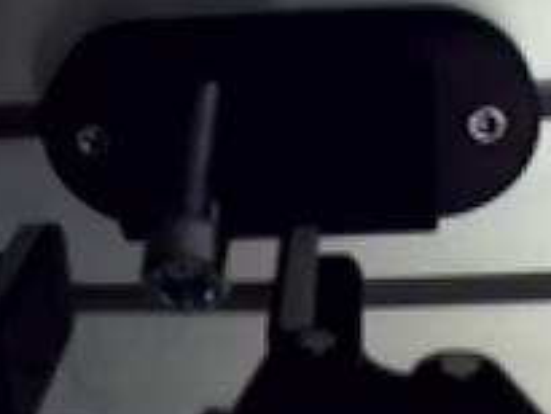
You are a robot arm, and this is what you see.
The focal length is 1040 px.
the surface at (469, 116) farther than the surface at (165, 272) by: 1in
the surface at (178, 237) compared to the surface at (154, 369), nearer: the surface at (178, 237)
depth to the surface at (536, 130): 8in
